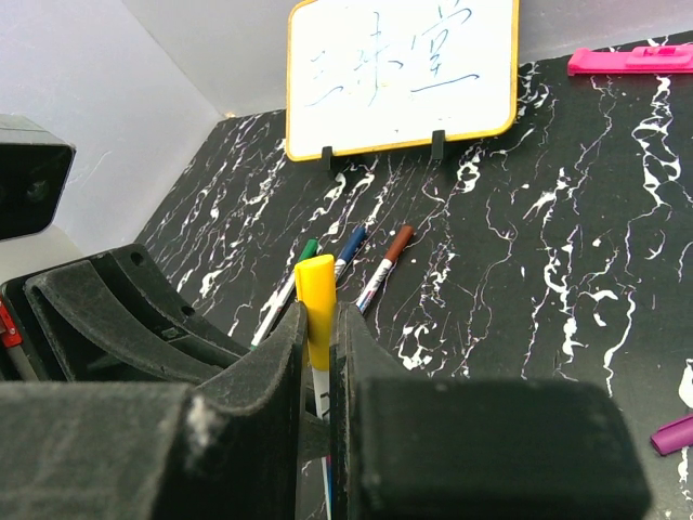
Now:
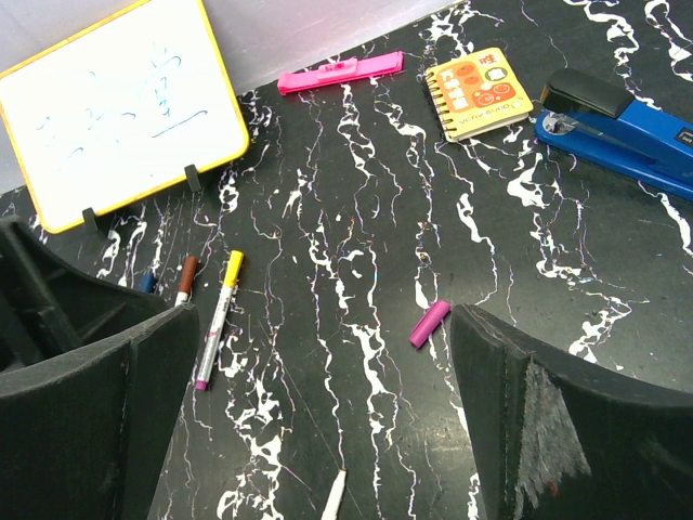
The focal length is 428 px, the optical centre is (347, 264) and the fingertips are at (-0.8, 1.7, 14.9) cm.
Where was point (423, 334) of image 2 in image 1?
[678, 441]
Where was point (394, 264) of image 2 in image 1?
[660, 330]
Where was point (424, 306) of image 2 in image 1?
[690, 405]
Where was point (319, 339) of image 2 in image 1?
[523, 376]
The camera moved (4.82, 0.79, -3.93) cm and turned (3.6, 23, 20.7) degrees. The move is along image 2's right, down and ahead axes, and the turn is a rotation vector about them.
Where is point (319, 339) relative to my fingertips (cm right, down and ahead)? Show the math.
In image 1: (523, 376)
Lens distortion: small
Corrected for the turn = (523, 376) rotated by (-3.6, -23, -20.7) degrees = (377, 358)
Shift in x = 377 - 319 = 58 px
Pixels from centre = 377 - 347 = 30 px
Depth = (focal length * move right - pixels from centre * move ahead) / shift = (428 * 4.82 - 30 * (-3.93)) / 58 = (2062.96 - (-117.9)) / 58 = 2180.86 / 58 = 37.6 cm
Right of the camera = (x - centre x) * depth / focal length = (319 - 347) * 37.6 / 428 = -2.5 cm
Down from the camera = (y - centre y) * depth / focal length = (339 - 264) * 37.6 / 428 = 6.6 cm
Offset = (right, down, depth) - fingertips = (-2.5, 6.6, 37.6) - (-0.8, 1.7, 14.9) = (-1.7, 4.9, 22.7) cm
Between the fingers? no
